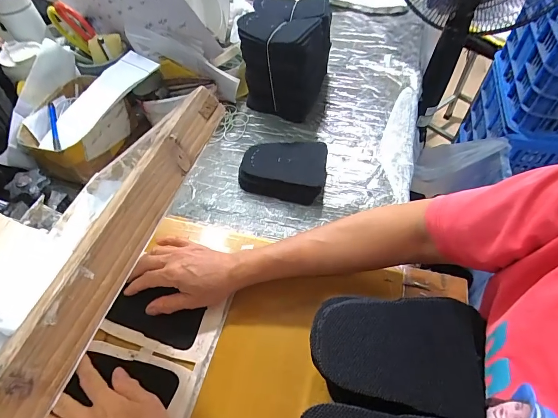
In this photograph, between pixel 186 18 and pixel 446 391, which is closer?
pixel 446 391

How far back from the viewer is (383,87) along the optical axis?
71.9 cm

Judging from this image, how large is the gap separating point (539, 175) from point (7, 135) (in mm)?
756

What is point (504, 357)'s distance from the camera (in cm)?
23.5

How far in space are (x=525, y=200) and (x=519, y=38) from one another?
0.931 metres

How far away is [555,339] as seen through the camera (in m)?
0.212

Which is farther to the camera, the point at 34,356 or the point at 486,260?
the point at 486,260

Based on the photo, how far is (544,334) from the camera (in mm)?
218

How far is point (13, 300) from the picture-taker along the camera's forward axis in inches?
13.53

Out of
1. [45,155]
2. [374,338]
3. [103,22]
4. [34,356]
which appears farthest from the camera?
[103,22]

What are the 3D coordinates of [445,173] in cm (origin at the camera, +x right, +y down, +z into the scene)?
(42.5, -9.0, 86.6)

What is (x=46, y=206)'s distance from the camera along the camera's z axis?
1.429ft

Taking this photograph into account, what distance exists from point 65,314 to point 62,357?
0.022 meters

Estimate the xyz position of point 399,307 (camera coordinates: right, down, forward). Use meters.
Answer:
(0.116, 0.096, 0.329)

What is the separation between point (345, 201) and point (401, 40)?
1.728 ft

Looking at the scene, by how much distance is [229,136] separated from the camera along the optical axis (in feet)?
2.188

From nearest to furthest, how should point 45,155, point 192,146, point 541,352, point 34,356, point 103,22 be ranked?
point 34,356 → point 541,352 → point 192,146 → point 45,155 → point 103,22

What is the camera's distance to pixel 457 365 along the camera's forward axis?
29.9 centimetres

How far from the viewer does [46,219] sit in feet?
1.414

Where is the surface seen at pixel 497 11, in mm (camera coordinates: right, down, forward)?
(513, -464, 797)

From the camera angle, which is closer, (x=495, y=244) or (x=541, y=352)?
(x=541, y=352)

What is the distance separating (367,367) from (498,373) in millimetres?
104

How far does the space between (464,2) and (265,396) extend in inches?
31.39
